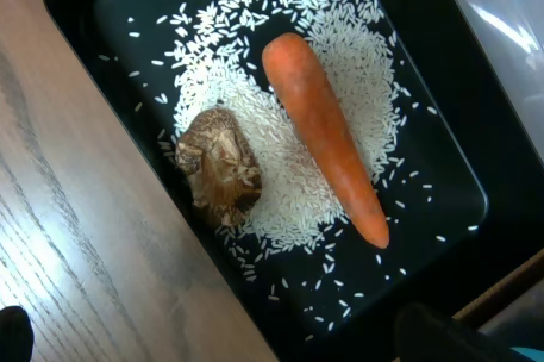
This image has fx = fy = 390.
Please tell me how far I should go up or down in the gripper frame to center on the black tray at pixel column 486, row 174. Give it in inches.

Shift 1.2 in down.

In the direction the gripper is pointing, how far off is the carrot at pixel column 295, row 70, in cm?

Approx. 14.4 cm.

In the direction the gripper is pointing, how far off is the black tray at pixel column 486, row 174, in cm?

Approx. 15.8 cm.

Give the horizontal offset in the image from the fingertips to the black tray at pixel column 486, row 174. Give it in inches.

Approximately 7.0 in to the right.

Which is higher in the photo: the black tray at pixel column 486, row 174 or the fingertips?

In the photo, the black tray at pixel column 486, row 174 appears higher than the fingertips.

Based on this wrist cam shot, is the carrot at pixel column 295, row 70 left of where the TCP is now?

no

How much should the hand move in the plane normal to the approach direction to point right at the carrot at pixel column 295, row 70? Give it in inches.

It's 1.7 in to the right and 1.5 in up.

